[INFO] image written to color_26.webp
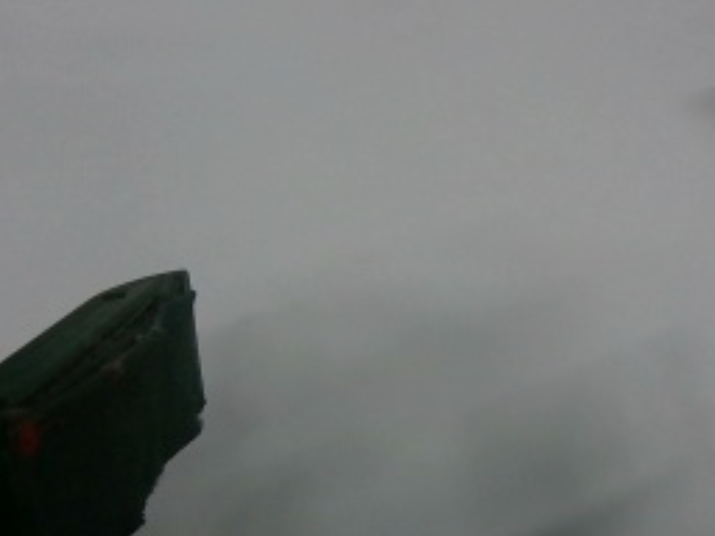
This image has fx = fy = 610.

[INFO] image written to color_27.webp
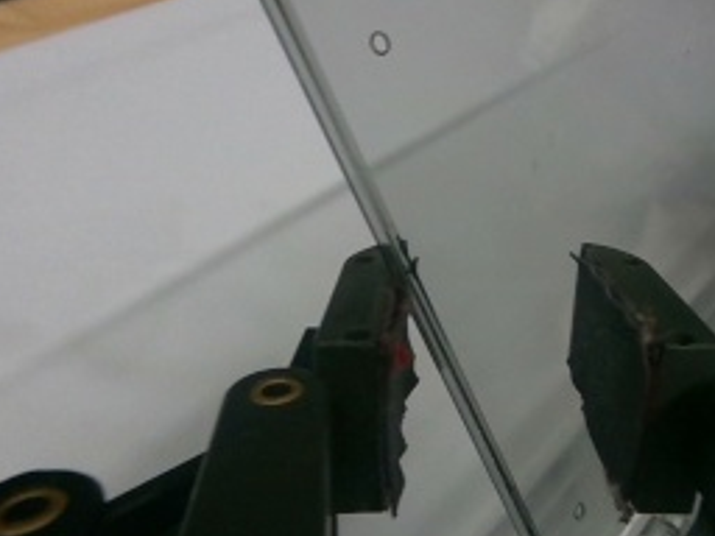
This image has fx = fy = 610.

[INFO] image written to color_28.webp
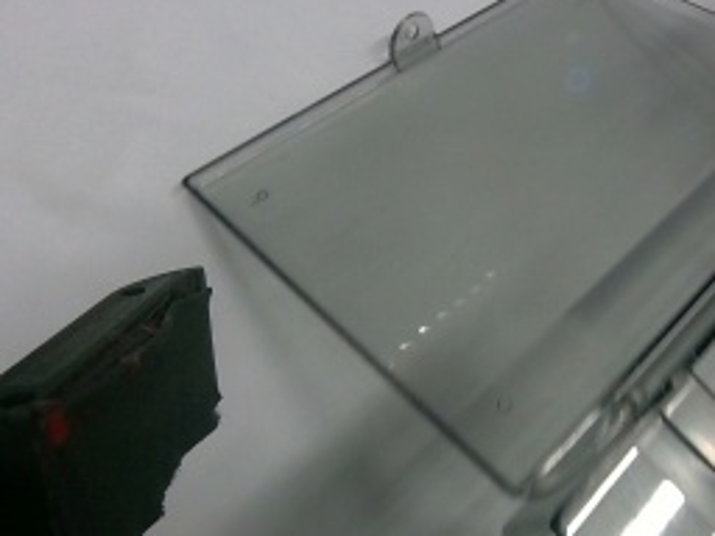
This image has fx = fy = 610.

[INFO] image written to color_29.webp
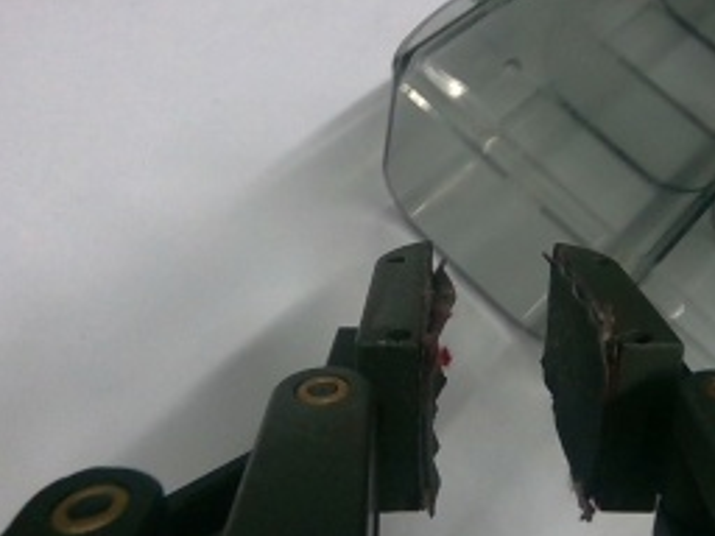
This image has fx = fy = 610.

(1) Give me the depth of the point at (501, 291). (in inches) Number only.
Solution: 5.7
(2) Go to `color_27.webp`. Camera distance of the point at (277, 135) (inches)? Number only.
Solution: 9.8
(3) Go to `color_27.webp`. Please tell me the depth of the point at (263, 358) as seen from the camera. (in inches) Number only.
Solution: 7.4
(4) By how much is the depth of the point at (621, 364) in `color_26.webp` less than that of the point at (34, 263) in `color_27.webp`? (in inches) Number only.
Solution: 3.0
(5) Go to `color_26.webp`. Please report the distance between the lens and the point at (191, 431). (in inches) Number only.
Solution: 3.6
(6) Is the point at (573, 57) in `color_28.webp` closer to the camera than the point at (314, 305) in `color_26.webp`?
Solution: no
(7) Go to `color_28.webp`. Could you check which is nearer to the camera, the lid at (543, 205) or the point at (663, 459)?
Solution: point at (663, 459)
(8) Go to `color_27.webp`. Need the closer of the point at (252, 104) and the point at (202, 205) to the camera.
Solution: point at (202, 205)
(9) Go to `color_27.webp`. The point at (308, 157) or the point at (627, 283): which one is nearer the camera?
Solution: point at (627, 283)
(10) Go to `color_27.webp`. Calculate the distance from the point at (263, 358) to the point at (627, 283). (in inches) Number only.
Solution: 4.9
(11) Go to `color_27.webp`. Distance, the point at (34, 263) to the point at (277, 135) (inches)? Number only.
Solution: 3.8
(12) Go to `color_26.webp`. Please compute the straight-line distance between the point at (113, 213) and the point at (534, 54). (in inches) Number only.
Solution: 5.5
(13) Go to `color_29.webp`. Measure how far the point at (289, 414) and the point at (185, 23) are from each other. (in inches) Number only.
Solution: 5.5
